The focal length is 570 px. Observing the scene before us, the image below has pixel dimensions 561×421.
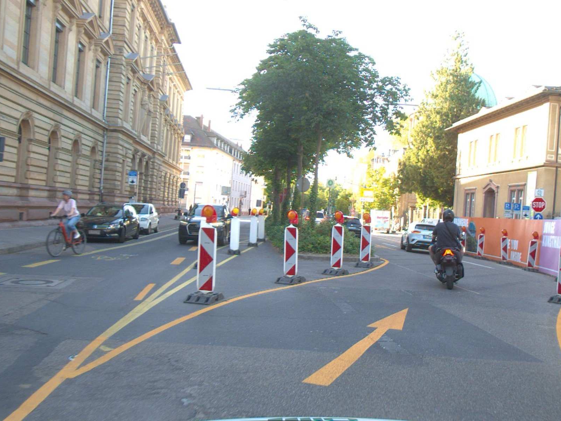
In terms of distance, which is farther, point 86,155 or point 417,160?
point 417,160

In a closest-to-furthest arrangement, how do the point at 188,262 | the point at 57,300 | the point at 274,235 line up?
the point at 57,300
the point at 188,262
the point at 274,235

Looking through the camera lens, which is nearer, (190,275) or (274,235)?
(190,275)

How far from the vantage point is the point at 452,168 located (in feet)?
181

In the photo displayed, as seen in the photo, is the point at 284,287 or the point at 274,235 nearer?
the point at 284,287

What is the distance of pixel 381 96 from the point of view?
65.2ft

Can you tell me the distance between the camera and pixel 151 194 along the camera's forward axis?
49.3m

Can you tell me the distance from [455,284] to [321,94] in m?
8.95

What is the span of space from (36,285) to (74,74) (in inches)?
851

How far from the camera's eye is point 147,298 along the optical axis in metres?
9.22

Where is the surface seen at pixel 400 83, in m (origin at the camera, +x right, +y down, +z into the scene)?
(4.15, -4.19, 19.59)

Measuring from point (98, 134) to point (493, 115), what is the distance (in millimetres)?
31016

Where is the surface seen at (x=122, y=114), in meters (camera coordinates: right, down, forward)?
(-10.16, -5.85, 36.44)

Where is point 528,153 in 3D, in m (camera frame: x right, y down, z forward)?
(17.61, -3.85, 40.09)

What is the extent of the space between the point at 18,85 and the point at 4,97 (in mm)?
1355

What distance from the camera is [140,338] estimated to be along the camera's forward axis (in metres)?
6.49

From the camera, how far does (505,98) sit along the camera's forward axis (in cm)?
4572

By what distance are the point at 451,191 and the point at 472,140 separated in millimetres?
6681

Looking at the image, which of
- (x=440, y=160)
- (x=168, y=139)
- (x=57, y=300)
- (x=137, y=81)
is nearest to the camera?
(x=57, y=300)

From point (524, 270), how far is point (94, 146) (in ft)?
79.7

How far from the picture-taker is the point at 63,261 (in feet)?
46.9

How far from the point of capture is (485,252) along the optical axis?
1133 inches

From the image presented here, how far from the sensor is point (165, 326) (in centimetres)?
727
